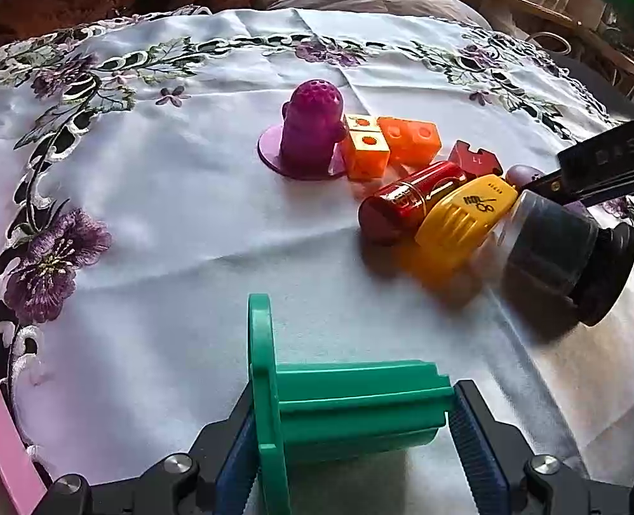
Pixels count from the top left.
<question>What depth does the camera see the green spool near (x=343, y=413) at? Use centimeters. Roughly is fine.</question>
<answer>about 10 centimeters</answer>
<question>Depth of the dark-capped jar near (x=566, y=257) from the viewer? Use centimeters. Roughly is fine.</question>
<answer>about 16 centimeters</answer>
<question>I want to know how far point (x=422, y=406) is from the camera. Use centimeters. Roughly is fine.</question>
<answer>about 10 centimeters</answer>
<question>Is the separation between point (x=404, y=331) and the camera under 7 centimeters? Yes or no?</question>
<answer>no</answer>
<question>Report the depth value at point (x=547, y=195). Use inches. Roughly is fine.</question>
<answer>about 7 inches</answer>
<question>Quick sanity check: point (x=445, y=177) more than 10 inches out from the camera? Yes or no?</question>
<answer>no</answer>
